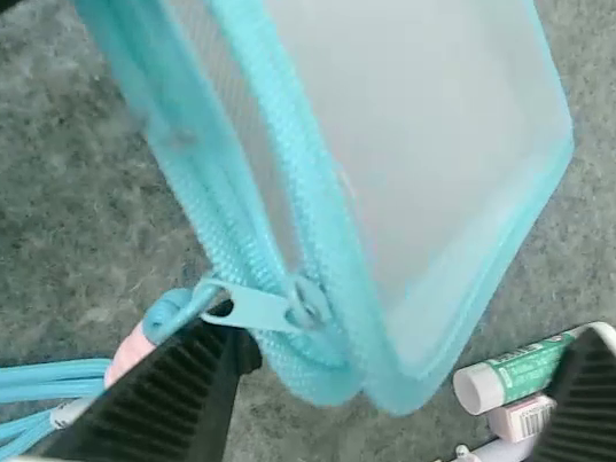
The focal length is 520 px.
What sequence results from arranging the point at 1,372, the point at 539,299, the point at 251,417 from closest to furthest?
the point at 1,372 < the point at 251,417 < the point at 539,299

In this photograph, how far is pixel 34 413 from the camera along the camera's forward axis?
0.183 metres

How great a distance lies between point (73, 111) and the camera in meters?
0.192

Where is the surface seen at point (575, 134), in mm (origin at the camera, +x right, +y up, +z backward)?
(138, 50, -269)

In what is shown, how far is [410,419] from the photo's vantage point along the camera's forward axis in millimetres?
227

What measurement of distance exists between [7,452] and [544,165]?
25.4 cm

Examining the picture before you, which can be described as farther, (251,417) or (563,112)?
(563,112)

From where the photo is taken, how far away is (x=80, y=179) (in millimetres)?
191

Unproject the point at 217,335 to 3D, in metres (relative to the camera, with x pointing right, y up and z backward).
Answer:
(-0.020, -0.023, -0.112)

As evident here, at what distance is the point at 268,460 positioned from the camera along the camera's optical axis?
20.7 centimetres

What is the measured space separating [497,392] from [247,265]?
160mm

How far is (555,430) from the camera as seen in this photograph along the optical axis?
0.085m

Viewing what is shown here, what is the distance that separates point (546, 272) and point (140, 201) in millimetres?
190

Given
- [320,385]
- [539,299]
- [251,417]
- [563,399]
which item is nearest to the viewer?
[563,399]

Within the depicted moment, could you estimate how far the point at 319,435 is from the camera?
0.214 metres

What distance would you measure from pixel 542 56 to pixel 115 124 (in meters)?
0.209

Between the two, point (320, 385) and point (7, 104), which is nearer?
point (320, 385)

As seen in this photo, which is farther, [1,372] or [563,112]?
[563,112]

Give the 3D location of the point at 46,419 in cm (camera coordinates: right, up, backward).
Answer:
(-9.1, -6.6, -18.1)

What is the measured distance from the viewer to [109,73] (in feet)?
0.645

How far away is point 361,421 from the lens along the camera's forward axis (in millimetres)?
220

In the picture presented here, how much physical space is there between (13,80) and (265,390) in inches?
5.89
